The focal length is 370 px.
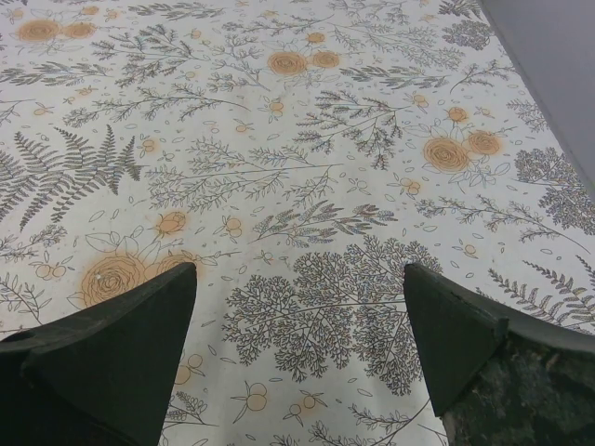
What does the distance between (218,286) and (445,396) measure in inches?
6.63

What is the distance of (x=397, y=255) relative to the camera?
263 millimetres

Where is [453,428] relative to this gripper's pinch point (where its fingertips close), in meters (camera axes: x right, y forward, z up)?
(0.044, -0.047, -0.039)

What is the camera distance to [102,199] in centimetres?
27.4

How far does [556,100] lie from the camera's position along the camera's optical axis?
14.73 inches

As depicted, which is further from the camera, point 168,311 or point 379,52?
point 379,52

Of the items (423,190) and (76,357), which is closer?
(76,357)

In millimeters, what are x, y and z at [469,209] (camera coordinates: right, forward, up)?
(134, 287, 14)

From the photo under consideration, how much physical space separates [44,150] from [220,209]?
16.0 cm

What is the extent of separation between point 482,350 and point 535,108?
36.1cm

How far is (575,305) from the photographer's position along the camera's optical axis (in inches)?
9.84

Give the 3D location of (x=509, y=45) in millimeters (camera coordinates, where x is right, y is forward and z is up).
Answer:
(245, 422, 213)

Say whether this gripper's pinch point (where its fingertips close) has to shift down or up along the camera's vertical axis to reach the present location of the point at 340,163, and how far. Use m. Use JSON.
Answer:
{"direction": "up", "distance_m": 0.072}

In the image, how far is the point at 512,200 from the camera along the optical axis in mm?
295

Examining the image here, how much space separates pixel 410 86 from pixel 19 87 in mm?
370

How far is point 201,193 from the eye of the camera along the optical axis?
0.923ft

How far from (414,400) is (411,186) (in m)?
0.161

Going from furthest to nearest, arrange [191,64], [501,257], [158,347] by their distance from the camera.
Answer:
1. [191,64]
2. [501,257]
3. [158,347]

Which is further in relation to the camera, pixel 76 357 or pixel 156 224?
pixel 156 224

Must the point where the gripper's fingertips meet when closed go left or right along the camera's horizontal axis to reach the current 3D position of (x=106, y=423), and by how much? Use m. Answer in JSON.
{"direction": "left", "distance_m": 0.044}

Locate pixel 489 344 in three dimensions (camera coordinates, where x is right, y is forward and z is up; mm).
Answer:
(43, 82, -27)

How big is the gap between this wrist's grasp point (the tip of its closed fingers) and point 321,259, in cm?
11.0

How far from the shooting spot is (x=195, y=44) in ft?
1.245

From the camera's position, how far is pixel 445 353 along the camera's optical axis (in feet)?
0.349

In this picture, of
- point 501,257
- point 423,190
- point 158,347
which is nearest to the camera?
point 158,347

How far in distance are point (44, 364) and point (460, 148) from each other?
0.333 m

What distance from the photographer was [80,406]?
0.073 meters
